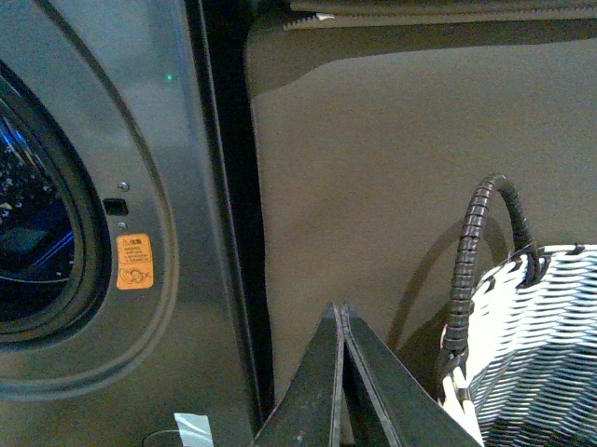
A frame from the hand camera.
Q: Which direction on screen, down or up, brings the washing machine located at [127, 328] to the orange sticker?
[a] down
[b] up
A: b
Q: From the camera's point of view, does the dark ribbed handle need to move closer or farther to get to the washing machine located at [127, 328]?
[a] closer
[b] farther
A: b
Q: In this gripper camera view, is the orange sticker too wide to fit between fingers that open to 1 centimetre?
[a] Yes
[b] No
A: a
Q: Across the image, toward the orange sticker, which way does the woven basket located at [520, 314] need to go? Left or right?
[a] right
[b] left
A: b
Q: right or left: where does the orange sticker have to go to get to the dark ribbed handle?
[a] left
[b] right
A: b
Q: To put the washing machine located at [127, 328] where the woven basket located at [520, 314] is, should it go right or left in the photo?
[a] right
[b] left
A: a
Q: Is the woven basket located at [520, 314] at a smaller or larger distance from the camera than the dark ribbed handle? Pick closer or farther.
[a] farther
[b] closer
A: a
